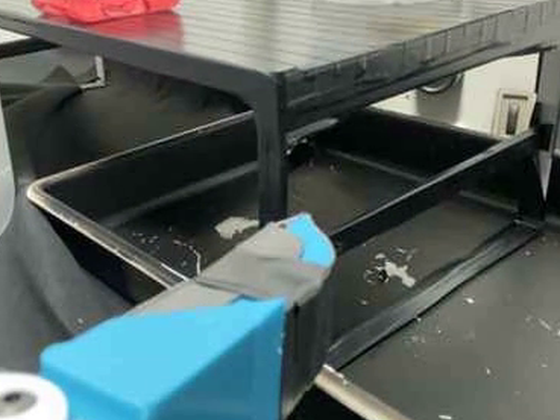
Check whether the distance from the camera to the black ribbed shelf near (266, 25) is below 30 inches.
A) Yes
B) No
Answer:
A)
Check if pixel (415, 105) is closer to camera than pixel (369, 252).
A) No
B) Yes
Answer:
A)
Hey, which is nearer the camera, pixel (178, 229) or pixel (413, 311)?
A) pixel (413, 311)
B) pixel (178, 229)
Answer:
A)
